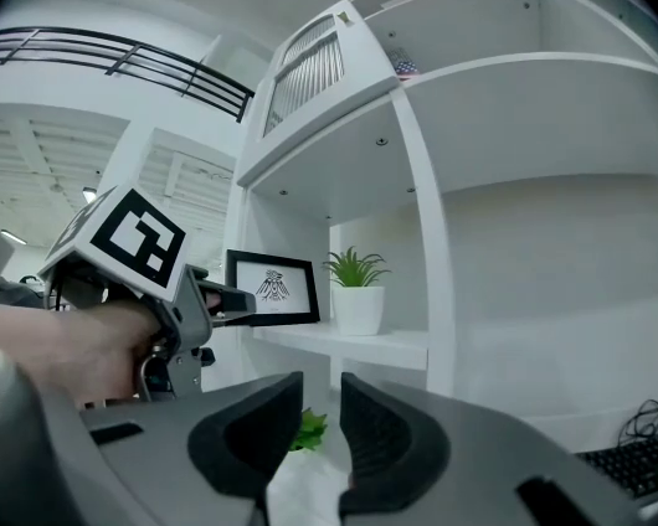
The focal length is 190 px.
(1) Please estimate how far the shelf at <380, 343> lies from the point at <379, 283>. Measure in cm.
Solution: 32
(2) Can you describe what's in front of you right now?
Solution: I'm facing a tall white shelving unit that holds a framed picture and potted plants, with my black gripper fingers in the foreground. On the left, a hand is holding another gripper device with a black-and-white square marker on it, near the picture frame. Behind that is a bright white room with a black railing up above, and part of a black keyboard shows at the lower right.
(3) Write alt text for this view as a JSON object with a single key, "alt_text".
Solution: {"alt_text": "Wide-angle view from a gripper facing a white shelving unit with a framed picture and a green plant in a white pot, while a hand holds another gripper at left."}
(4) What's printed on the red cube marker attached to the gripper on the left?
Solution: The marker cube is white, with a black square pattern.
